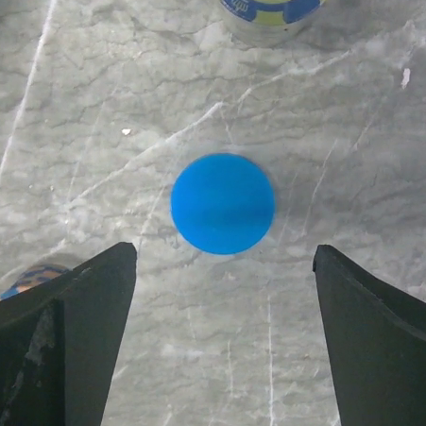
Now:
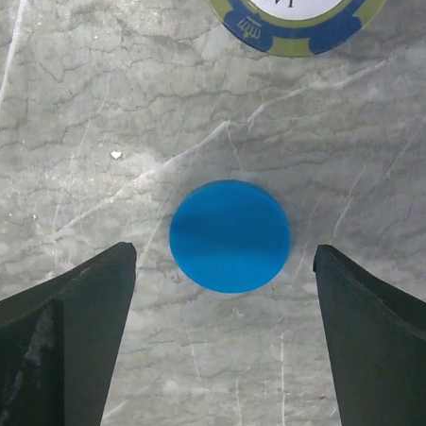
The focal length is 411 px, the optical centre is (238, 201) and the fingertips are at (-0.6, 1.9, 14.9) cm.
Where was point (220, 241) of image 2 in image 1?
[214, 207]
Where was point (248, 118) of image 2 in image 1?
[238, 99]
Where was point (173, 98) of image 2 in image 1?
[175, 83]
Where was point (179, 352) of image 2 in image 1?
[177, 316]
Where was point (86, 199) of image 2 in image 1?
[98, 172]
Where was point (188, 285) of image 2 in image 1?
[185, 250]
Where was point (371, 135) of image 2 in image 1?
[340, 113]
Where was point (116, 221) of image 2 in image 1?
[124, 191]
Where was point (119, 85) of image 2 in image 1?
[130, 72]
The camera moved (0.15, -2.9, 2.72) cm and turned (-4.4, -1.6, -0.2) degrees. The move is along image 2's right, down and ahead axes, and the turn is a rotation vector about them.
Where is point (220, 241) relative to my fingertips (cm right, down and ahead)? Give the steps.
Match in image 1: (214, 207)
Lens distortion: small
Without the rotation = (214, 207) rotated by (4.4, 1.6, 0.2) degrees = (226, 175)
Disparity in y = 175 − 241 = -66 px
Pixels from centre = 175 − 201 = -26 px
Depth = (focal length × move down − pixels from centre × move ahead) / disparity = (411 × (-2.9) − (-26) × 2.72) / (-66) = (-1191.9 − (-70.72)) / (-66) = -1121.18 / (-66) = 17.0 cm
Right of the camera = (x − centre x) × depth / focal length = (220 − 238) × 17.0 / 411 = -0.7 cm
Down from the camera = (y − centre y) × depth / focal length = (241 − 201) × 17.0 / 411 = 1.7 cm
From the fingertips = (right, down, depth) − fingertips = (-0.7, 1.7, 17.0) − (-0.6, 1.9, 14.9) = (-0.1, -0.2, 2.1) cm
Between the fingers? no
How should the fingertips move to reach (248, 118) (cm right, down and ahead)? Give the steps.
Match in image 1: (238, 99)
Lens distortion: small
Without the rotation = (238, 99) rotated by (4.4, 1.6, 0.2) degrees = (250, 65)
Disparity in y = 65 − 118 = -53 px
Pixels from centre = 65 − 201 = -136 px
Depth = (focal length × move down − pixels from centre × move ahead) / disparity = (411 × (-2.9) − (-136) × 2.72) / (-53) = (-1191.9 − (-369.92)) / (-53) = -821.98 / (-53) = 15.5 cm
Right of the camera = (x − centre x) × depth / focal length = (248 − 238) × 15.5 / 411 = 0.4 cm
Down from the camera = (y − centre y) × depth / focal length = (118 − 201) × 15.5 / 411 = -3.1 cm
From the fingertips = (right, down, depth) − fingertips = (0.4, -3.1, 15.5) − (-0.6, 1.9, 14.9) = (1.0, -5.0, 0.6) cm
Between the fingers? no
